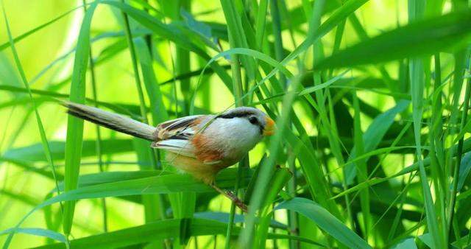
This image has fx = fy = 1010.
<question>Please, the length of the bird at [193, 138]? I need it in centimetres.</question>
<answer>17 centimetres</answer>
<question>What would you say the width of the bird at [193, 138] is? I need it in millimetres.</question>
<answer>46 millimetres</answer>
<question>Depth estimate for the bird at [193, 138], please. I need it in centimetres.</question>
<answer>85 centimetres</answer>
